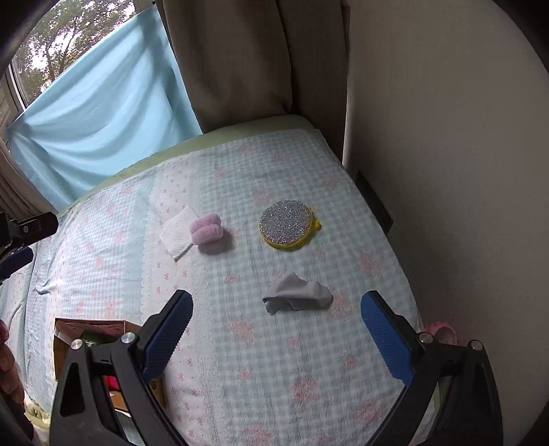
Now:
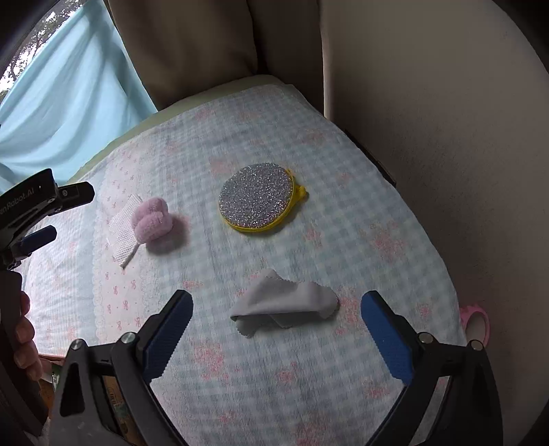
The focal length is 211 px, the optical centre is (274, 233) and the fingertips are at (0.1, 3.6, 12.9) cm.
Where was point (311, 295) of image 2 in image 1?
[315, 290]
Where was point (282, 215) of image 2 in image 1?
[302, 238]
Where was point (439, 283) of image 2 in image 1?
[402, 294]
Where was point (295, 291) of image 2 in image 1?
[306, 286]
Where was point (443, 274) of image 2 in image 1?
[406, 289]
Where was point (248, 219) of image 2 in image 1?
[280, 238]
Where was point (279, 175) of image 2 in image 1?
[302, 211]
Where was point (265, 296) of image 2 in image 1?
[287, 287]
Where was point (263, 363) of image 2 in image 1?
[279, 332]
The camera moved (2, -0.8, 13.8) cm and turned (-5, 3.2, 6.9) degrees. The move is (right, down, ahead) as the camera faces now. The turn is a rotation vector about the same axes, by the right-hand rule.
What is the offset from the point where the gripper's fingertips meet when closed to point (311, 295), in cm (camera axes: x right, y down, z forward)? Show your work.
In image 1: (315, 290)
Lens distortion: small
With the camera's turn undone = (315, 290) rotated by (5, -3.2, -6.9) degrees = (308, 266)
Parallax in y = 266 - 295 = -29 px
Pixels from centre = 266 - 233 = 33 px
Depth = (focal length * move down - pixels from centre * move ahead) / parallax = (211 * (-0.8) - 33 * 13.8) / (-29) = (-168.8 - 455.4) / (-29) = -624.2 / (-29) = 21.5 cm
Right of the camera ≈ 4.0 cm
Down from the camera ≈ 6.6 cm
From the fingertips = (right, down, depth) - fingertips = (4.0, 6.6, 21.5) - (0.1, 3.6, 12.9) = (3.9, 3.0, 8.6) cm
If I closed now, would that point be between the fingertips? no
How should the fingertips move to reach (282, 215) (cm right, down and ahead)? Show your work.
In image 1: (302, 238)
Lens distortion: small
With the camera's turn undone = (302, 238) rotated by (5, -3.2, -6.9) degrees = (289, 217)
Parallax in x = 289 - 282 = 7 px, too small to triangulate
Depth ≈ 26.2 cm
Right of the camera = (x - centre x) * depth / focal length = (282 - 274) * 26.2 / 211 = 1.0 cm
Down from the camera = (y - centre y) * depth / focal length = (215 - 233) * 26.2 / 211 = -2.2 cm
From the fingertips = (right, down, depth) - fingertips = (1.0, -2.2, 26.2) - (0.1, 3.6, 12.9) = (0.9, -5.8, 13.3) cm
If I closed now, would that point be between the fingertips? no
